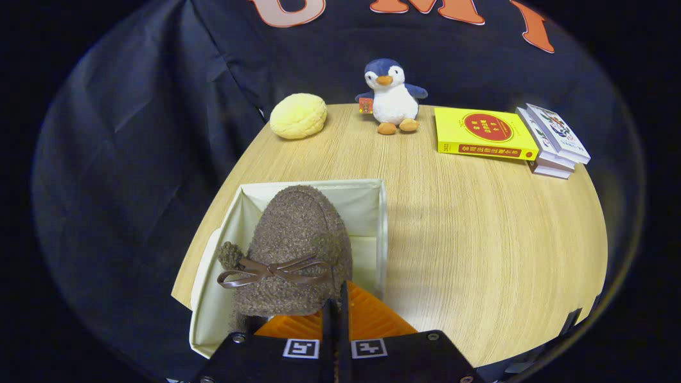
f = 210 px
**Question:** What distance is the wooden table seen at (483, 241) from the camera at? No need to be exact.
**Answer:** 308 mm

**Question:** Tell me which of the surface at (286, 76) and the brown shoe seen at (296, 248) is more distant from the lens.
**Answer:** The surface at (286, 76)

**Question:** Estimate the extra distance from the camera to the surface at (354, 210) compared with the thin brown bow seen at (274, 271). No need to be exact.
**Answer:** 158 mm

**Question:** What's the distance between the brown shoe seen at (296, 248) and the wooden table seen at (483, 241)? No need to be exact.
**Answer:** 343 mm

**Question:** checking depth order, the surface at (467, 267) or the surface at (286, 275) nearer the camera?
**Answer:** The surface at (286, 275)

